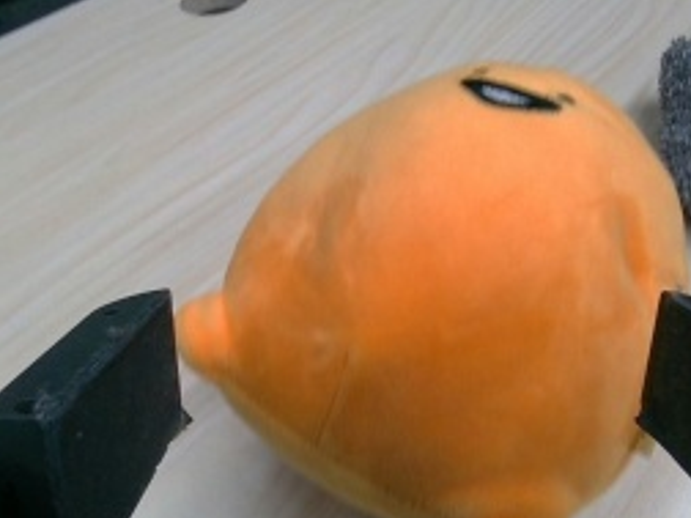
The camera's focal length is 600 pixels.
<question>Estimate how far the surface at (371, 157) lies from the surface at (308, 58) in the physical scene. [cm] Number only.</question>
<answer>28.1</answer>
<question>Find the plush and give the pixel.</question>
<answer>(437, 294)</answer>
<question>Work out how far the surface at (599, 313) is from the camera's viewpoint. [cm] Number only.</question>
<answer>12.2</answer>
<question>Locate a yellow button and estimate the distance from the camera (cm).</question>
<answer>Yellow button not visible</answer>
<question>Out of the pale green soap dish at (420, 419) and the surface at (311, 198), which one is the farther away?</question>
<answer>Not in frame</answer>
